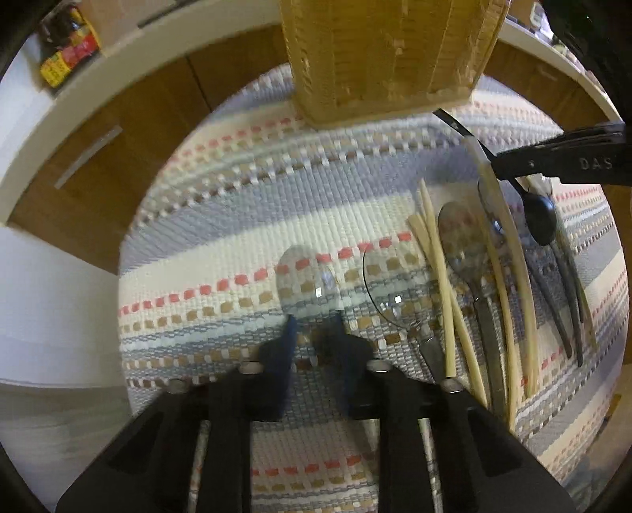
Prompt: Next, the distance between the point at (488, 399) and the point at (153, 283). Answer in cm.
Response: Approximately 24.4 cm

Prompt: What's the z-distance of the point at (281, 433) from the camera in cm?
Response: Approximately 11.5 cm

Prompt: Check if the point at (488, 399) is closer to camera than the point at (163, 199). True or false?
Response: True

